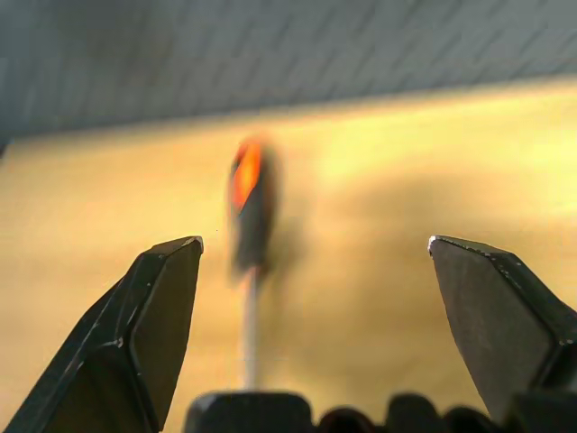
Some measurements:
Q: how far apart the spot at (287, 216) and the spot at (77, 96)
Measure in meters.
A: 0.212 metres
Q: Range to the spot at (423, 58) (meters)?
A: 0.225 metres
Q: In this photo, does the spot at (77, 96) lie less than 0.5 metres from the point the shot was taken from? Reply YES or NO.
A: YES
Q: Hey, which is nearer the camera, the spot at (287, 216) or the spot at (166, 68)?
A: the spot at (287, 216)
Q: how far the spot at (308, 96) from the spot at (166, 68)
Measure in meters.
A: 0.111 metres
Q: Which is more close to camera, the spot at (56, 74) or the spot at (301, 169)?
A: the spot at (301, 169)
